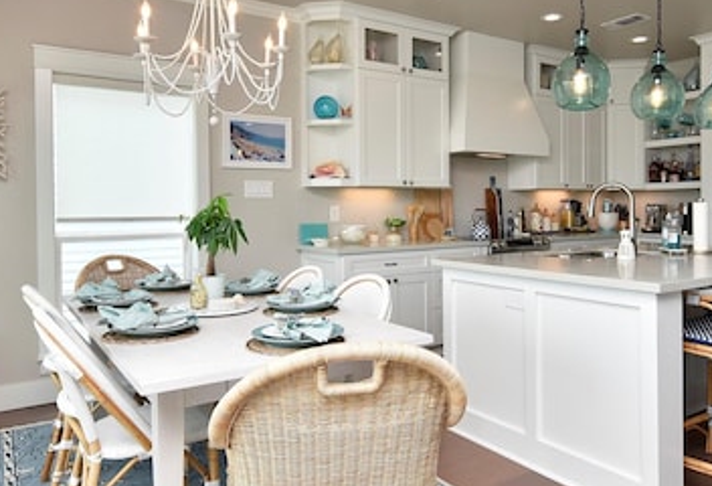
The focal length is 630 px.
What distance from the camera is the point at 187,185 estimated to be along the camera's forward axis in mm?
4158

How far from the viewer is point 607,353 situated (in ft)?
7.86

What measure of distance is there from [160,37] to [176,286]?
1.91 meters

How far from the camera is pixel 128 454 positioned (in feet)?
6.04

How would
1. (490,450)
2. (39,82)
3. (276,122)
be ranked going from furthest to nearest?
(276,122), (39,82), (490,450)

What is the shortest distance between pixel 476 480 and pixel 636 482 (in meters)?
0.62

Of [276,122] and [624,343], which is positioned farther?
[276,122]

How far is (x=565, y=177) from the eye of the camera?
19.5 ft

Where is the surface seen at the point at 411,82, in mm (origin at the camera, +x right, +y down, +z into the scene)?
(426, -1231, 4844)

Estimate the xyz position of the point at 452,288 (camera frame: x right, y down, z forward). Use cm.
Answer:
(48, 23, 317)

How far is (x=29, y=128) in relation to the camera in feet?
11.9

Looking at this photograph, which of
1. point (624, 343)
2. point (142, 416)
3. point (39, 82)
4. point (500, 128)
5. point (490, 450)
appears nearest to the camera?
point (142, 416)

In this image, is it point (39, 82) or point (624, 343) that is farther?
point (39, 82)

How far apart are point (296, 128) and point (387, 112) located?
697mm

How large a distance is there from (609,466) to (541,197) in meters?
4.17

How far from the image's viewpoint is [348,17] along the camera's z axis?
14.7 feet

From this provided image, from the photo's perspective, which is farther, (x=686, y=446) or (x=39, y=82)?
(x=39, y=82)

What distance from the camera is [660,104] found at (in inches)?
129

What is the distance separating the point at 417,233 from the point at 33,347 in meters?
2.93

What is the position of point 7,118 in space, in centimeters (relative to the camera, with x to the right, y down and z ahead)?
(-195, -69, 355)

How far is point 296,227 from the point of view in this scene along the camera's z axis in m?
4.59

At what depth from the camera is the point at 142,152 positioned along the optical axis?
13.4 feet

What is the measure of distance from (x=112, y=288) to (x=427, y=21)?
3354 millimetres
